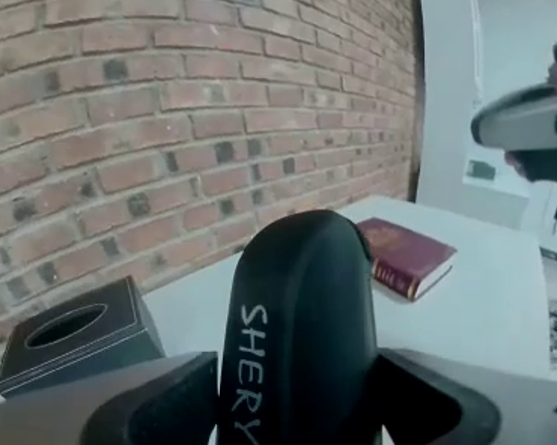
distance from the dark red book at (x=407, y=257) to the point at (x=202, y=292):
38 centimetres
the point at (x=316, y=287) to the point at (x=452, y=178) dist:
129 centimetres
the dark red book at (x=407, y=257) compared to the point at (x=452, y=178), nearer:
the dark red book at (x=407, y=257)
range to the point at (x=316, y=287):
10 centimetres
